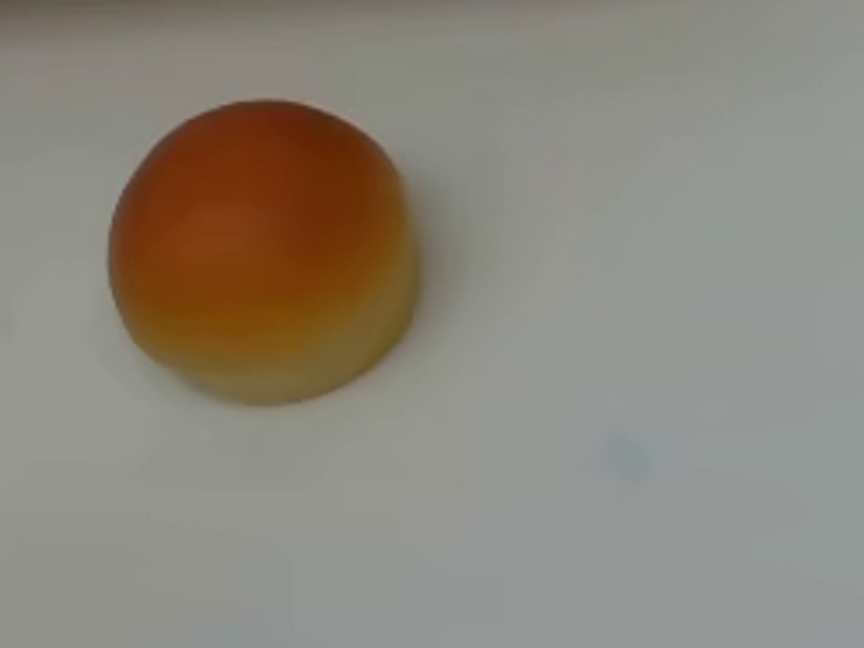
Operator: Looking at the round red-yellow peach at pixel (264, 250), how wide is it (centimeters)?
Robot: Looks like 6.6 centimeters.
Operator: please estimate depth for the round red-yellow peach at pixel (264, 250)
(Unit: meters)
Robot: Depth: 0.436 meters.
